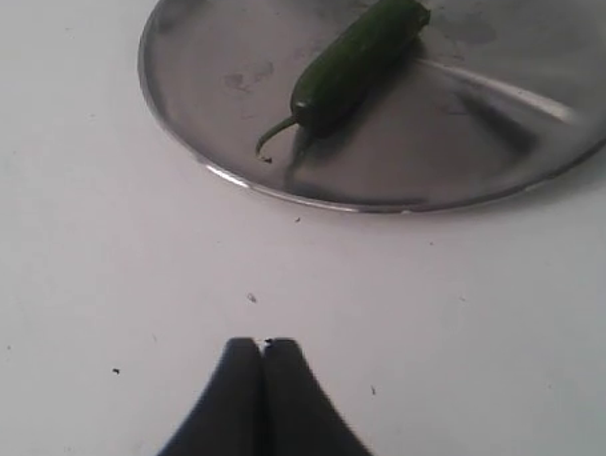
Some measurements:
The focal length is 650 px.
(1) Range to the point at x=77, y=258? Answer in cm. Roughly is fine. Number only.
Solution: 28
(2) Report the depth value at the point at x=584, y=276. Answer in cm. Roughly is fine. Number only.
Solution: 27
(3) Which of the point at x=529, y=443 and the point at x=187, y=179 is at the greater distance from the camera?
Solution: point at x=187, y=179
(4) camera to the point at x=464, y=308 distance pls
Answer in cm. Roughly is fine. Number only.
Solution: 26
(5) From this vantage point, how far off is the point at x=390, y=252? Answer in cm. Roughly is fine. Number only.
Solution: 28
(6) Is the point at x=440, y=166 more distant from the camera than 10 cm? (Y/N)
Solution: Y.
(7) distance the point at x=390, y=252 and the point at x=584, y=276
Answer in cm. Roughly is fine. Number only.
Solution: 7
